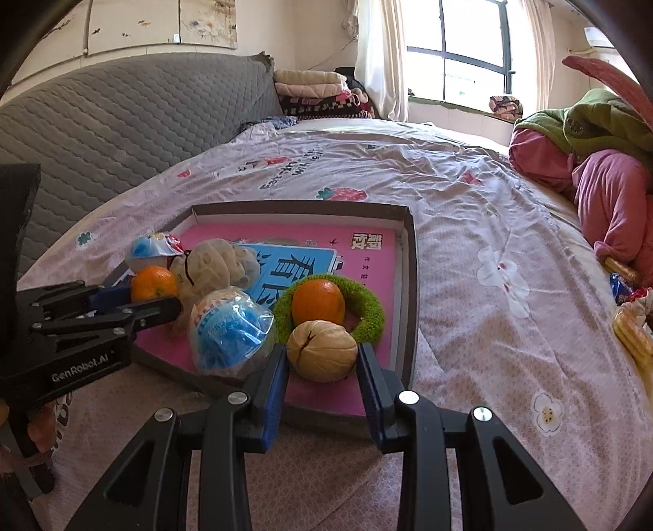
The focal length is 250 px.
<question>Find the tan walnut. Give the pixel, then the depth in centimeters. If something is missing from the image, reply can't see it.</question>
<answer>(322,354), 10.4 cm</answer>
